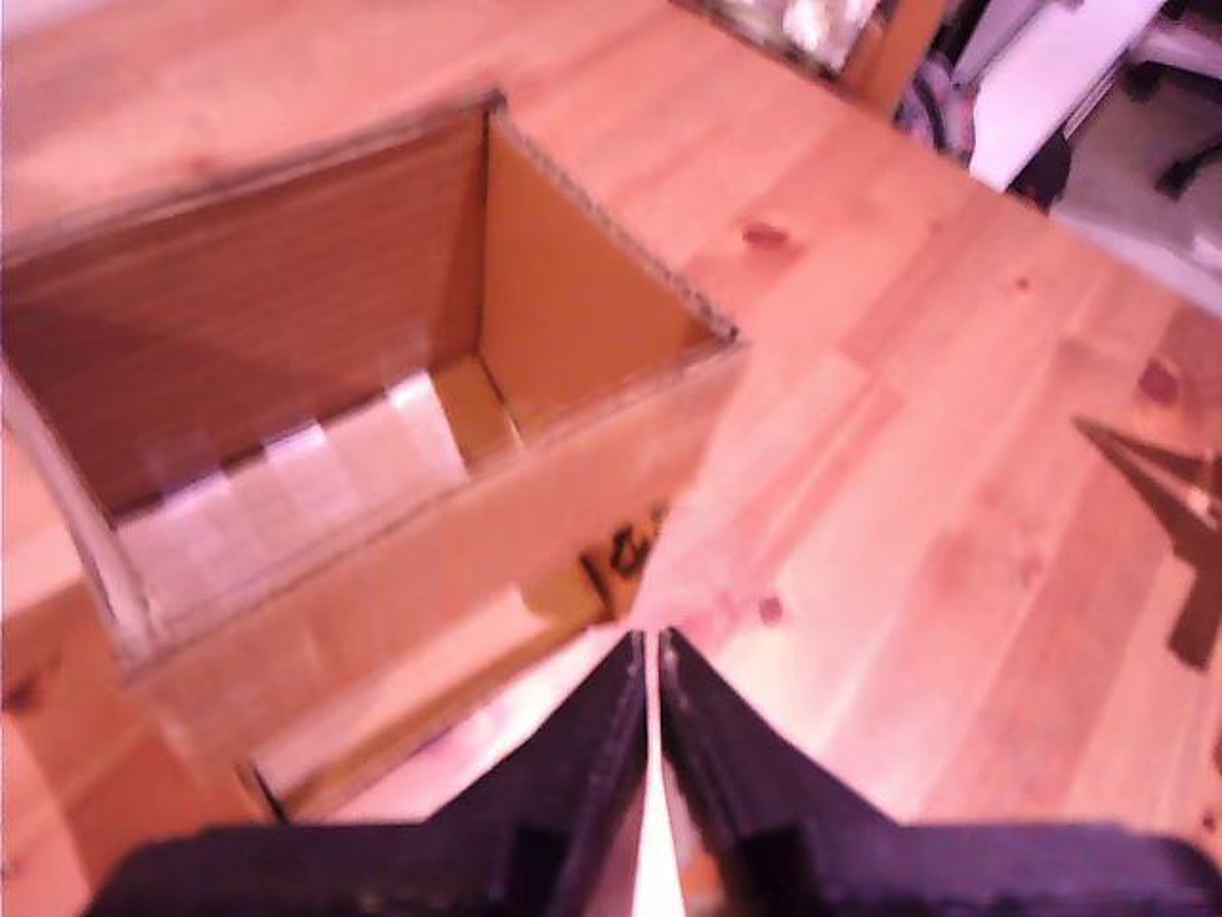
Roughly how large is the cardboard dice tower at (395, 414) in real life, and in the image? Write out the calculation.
Real size ≈ 14.2 cm
Edge pixels: (82, 560), (680, 283)
Size in pixels = sqrt((680 - 82)^2 + (560 - 283)^2) = 659 px
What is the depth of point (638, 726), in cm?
10.3
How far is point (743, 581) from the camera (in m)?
0.37
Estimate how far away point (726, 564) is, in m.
0.37
